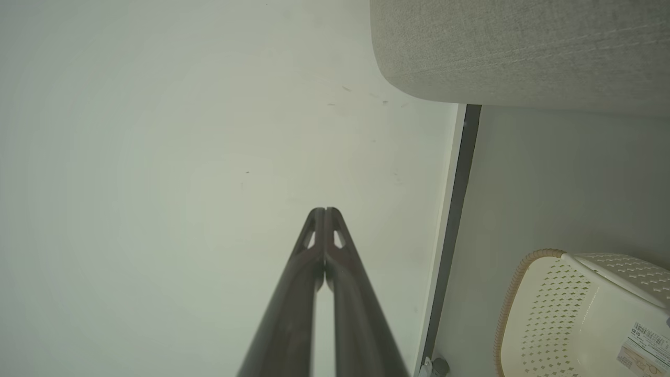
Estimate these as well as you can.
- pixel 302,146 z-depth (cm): 63
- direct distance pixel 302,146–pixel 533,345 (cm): 63
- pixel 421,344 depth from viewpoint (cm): 99
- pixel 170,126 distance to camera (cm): 57
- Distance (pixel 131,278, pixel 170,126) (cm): 46
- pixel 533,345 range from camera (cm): 46
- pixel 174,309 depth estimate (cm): 78
